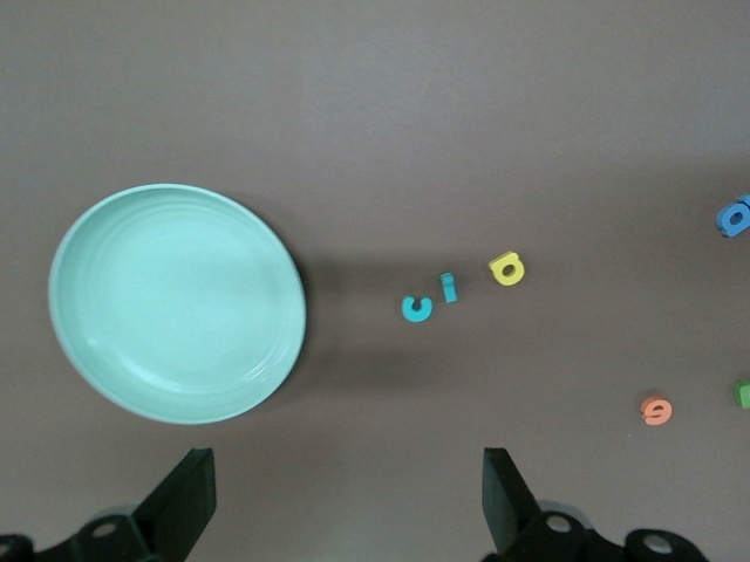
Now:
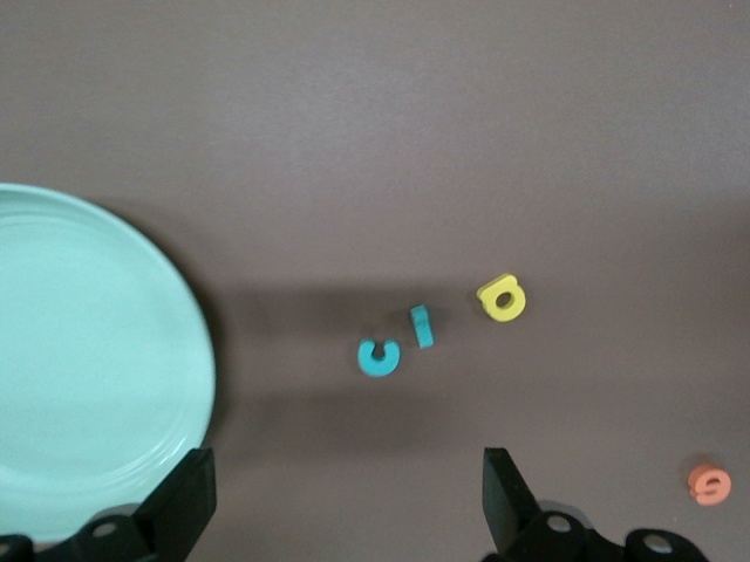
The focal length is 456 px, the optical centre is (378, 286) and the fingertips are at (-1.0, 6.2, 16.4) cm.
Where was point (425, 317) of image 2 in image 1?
[451, 281]
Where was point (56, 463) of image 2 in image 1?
[189, 375]
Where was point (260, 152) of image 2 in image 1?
[337, 154]
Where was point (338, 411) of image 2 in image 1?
[385, 347]
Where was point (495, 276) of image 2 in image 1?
[502, 253]
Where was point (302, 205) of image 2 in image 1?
[365, 193]
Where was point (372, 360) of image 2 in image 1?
[411, 310]
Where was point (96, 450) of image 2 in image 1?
[216, 367]
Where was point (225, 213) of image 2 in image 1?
[313, 201]
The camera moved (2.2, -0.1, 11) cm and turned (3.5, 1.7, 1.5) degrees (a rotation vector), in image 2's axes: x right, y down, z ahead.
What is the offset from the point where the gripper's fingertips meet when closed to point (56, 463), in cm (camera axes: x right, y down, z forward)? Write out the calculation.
Same point in image 1: (189, 375)
Lens distortion: small
Without the rotation = (189, 375) rotated by (-3.5, -1.7, -1.5) degrees = (173, 411)
Disparity in x = 173 - 56 = 117 px
Pixels from centre = 173 - 378 = -205 px
Depth = (focal length × move right - pixels from centre × move ahead) / disparity = (456 × 2.2 - (-205) × 11) / 117 = (1003.2 - (-2255)) / 117 = 3258.2 / 117 = 27.8 cm
Right of the camera ≈ -19.9 cm
Down from the camera ≈ 11.0 cm
From the fingertips = (right, down, depth) - fingertips = (-19.9, 11.0, 27.8) - (-1.0, 6.2, 16.4) = (-18.9, 4.8, 11.4) cm
Between the fingers? no
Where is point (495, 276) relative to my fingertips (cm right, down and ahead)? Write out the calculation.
Same point in image 1: (502, 253)
Lens distortion: small
Without the rotation = (502, 253) rotated by (-3.5, -1.7, -1.5) degrees = (487, 278)
Disparity in x = 487 - 495 = -8 px, too small to triangulate
Depth by eye ≈ 27.7 cm
Right of the camera = (x - centre x) × depth / focal length = (495 - 378) × 27.7 / 456 = 7.1 cm
Down from the camera = (y - centre y) × depth / focal length = (276 - 286) × 27.7 / 456 = -0.6 cm
From the fingertips = (right, down, depth) - fingertips = (7.1, -0.6, 27.7) - (-1.0, 6.2, 16.4) = (8.1, -6.8, 11.3) cm
Between the fingers? no
